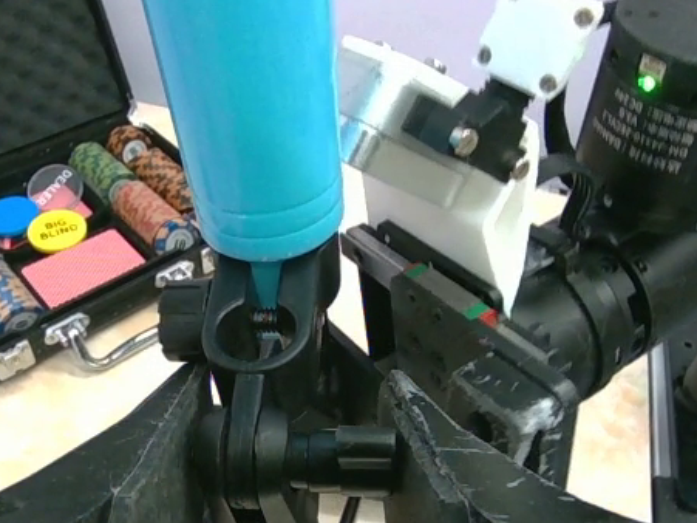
In the actual world, pixel (601, 265) is how far from pixel (166, 61)? Answer in m.
0.156 m
Pixel (424, 279) is how far from the camera? Answer in m.
0.183 m
camera to pixel (382, 235) distance pls
Answer in m.
0.206 m
In terms of distance to the camera, which is greater: pixel (166, 61) or pixel (696, 314)?
pixel (696, 314)
